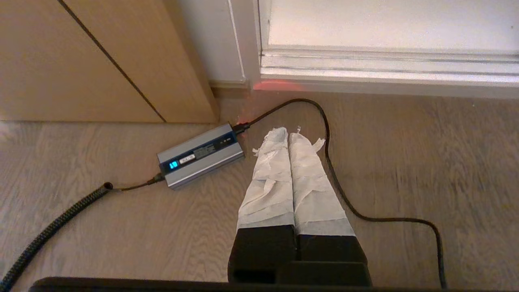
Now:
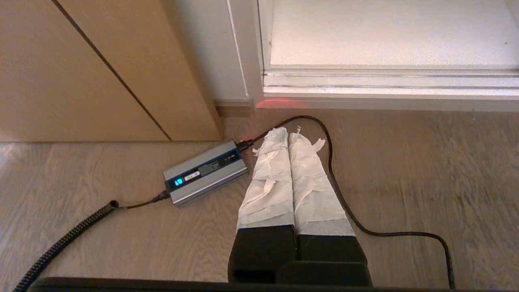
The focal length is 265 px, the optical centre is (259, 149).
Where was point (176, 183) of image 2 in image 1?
[171, 166]
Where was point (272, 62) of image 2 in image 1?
[270, 42]
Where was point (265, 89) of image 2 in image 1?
[262, 70]
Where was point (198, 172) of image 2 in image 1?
[193, 156]
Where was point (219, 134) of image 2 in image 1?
[214, 116]
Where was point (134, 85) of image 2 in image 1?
[125, 65]
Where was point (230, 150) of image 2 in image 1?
[225, 133]
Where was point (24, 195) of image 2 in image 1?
[16, 175]
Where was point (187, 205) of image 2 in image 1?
[182, 188]
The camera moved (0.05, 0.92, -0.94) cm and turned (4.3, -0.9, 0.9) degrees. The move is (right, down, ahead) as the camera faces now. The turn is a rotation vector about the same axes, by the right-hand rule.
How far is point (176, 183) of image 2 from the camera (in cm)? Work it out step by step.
Match in image 1: (171, 166)
Lens distortion: small
Corrected for the turn = (171, 166) rotated by (-4.3, 0.9, -0.9) degrees = (175, 187)
Shift in y = 187 - 183 = 4 px, too small to triangulate
Depth by eye ≈ 69.0 cm
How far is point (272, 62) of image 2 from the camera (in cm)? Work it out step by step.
Match in image 1: (270, 42)
Lens distortion: small
Corrected for the turn = (270, 42) rotated by (-4.3, 0.9, -0.9) degrees = (272, 64)
Shift in y = 64 - 62 = 2 px, too small to triangulate
Depth by eye ≈ 80.6 cm
